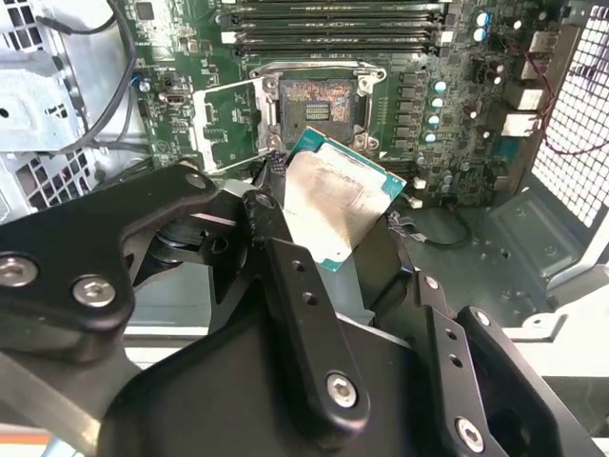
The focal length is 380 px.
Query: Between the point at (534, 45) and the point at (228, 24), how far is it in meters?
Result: About 0.208 meters
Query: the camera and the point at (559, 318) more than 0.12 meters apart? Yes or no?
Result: Yes
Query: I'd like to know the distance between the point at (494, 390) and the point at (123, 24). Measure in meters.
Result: About 0.301 meters
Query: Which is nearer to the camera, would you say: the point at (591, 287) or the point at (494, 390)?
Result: The point at (494, 390)
